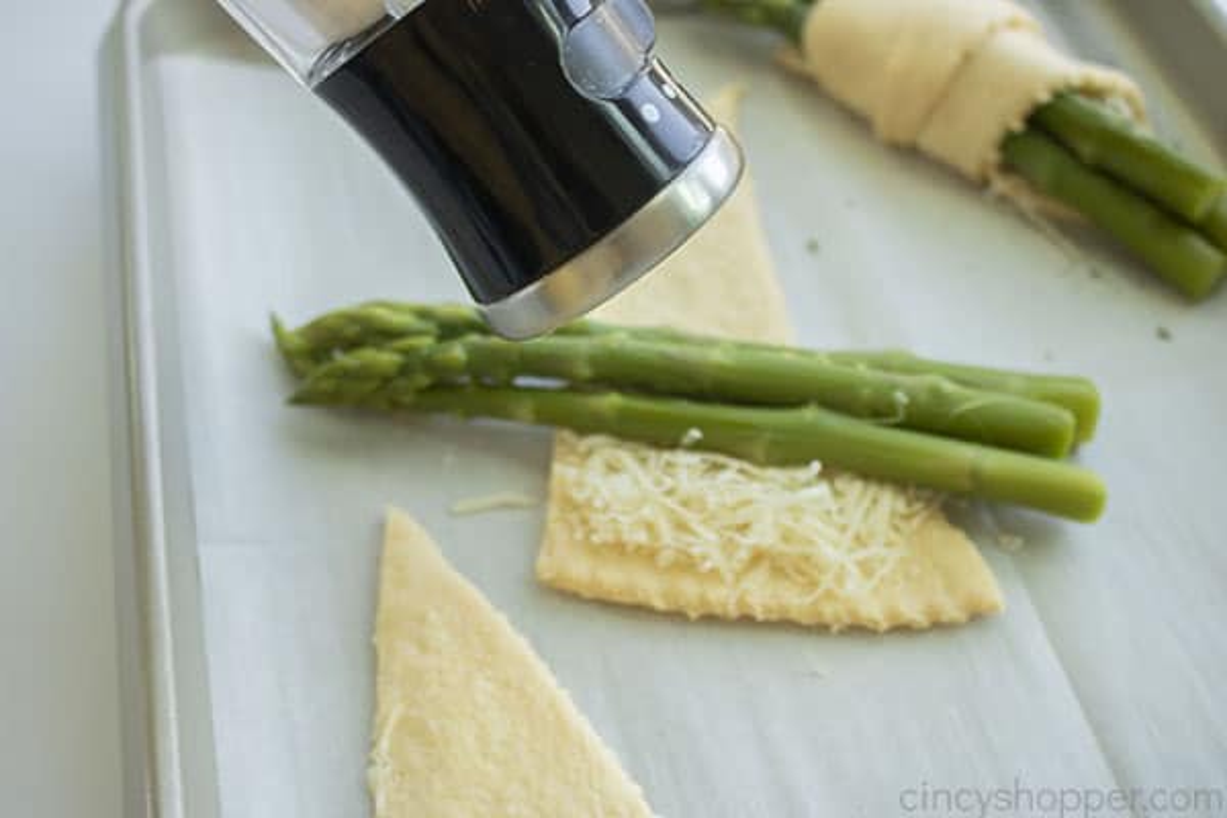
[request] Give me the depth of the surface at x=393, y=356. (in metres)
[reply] 0.418 m
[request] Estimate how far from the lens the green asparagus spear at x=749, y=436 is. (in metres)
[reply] 0.410 m
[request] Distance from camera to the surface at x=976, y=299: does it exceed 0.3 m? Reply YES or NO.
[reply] YES
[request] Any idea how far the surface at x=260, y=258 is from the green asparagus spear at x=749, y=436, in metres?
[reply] 0.115 m
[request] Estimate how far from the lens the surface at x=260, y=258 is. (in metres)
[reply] 0.449 m
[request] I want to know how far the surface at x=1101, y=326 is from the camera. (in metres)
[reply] 0.448 m
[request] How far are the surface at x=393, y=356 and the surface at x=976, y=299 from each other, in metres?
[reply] 0.127 m
